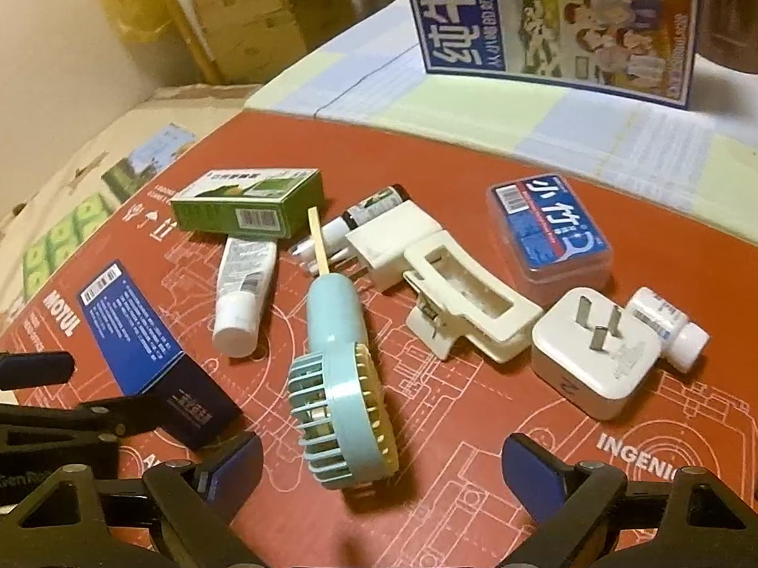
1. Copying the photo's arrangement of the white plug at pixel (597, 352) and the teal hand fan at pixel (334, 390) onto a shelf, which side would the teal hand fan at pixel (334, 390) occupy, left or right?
left
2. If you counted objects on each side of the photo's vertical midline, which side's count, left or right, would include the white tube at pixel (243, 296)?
left
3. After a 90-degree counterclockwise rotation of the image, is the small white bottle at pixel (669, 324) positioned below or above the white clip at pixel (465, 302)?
above
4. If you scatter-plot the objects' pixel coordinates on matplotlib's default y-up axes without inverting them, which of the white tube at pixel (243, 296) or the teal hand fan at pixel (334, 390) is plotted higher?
the teal hand fan
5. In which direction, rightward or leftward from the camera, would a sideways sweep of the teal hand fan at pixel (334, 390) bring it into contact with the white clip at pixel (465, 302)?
rightward
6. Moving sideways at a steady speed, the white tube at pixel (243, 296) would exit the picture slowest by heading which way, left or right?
right
